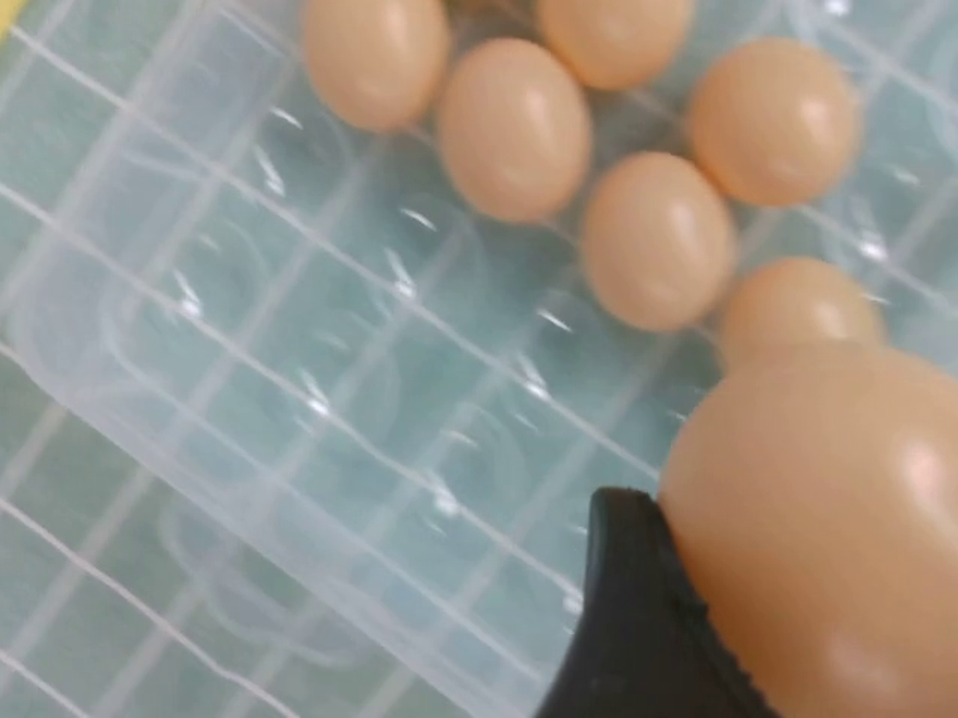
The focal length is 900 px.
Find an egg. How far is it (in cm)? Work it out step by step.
Position in the image: (773, 112)
Endpoints: (748, 43), (801, 202)
Span in pixels = sqrt((801 - 748)**2 + (202 - 43)**2) = 168 px
Actual span ~ 4.6 cm
Distance from the camera = focal length * actual span / span in pixels = 900 * 4.6 / 168 = 24.6 cm
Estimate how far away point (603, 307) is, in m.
0.261
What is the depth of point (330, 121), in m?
0.289
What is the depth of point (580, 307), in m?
0.284
